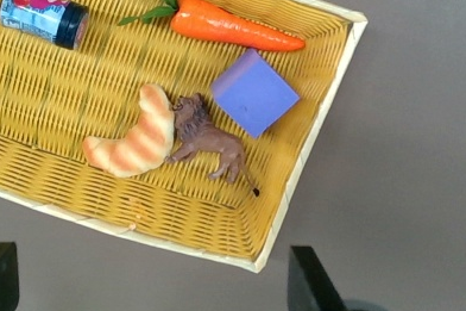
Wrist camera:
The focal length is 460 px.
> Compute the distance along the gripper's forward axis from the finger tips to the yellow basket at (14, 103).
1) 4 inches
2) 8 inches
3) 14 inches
3
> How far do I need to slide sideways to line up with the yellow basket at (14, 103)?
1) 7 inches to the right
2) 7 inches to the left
2
